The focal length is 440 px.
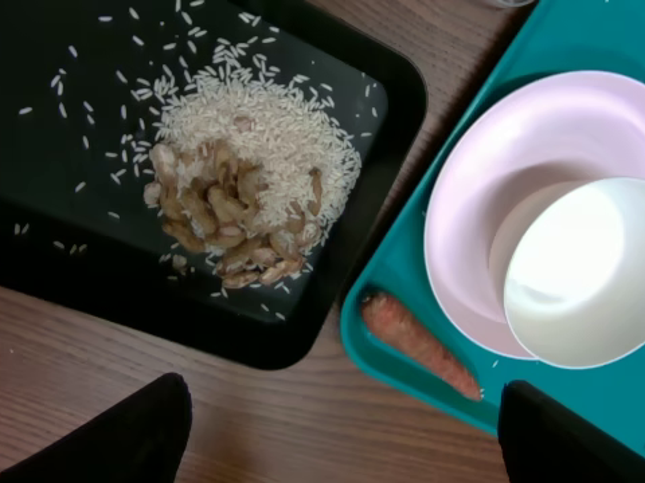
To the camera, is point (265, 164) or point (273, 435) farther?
point (273, 435)

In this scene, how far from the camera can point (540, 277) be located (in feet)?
0.940

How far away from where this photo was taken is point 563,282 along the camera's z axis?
28.9 cm

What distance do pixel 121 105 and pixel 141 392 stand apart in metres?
0.201

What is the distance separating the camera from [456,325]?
0.280 meters

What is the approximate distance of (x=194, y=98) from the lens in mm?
239

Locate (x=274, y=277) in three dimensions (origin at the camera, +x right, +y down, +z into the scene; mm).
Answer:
(-29, 22, 271)

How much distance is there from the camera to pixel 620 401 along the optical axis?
33.4cm

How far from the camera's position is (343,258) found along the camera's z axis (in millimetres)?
259

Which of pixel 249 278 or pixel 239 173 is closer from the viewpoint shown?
pixel 239 173

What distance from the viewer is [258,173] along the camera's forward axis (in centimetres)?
23.9

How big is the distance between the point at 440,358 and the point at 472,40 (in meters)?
0.197

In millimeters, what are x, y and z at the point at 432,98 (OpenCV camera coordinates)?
(65, -84, 254)

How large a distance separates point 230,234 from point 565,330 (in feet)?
0.739

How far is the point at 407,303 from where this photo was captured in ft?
0.953

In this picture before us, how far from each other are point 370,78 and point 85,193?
0.567ft

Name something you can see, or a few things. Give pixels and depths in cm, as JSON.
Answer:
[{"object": "scraps", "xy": [245, 181], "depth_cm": 23.6}]

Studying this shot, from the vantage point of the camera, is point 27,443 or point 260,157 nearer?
point 260,157
